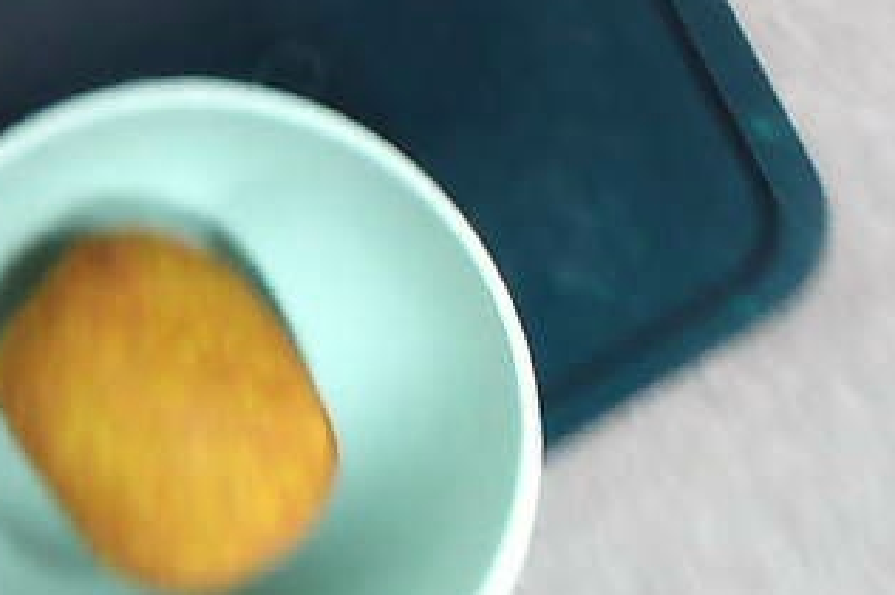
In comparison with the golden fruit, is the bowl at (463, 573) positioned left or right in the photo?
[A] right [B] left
A
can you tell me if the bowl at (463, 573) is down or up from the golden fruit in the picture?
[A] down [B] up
A
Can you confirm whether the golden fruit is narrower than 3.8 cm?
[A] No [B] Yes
A
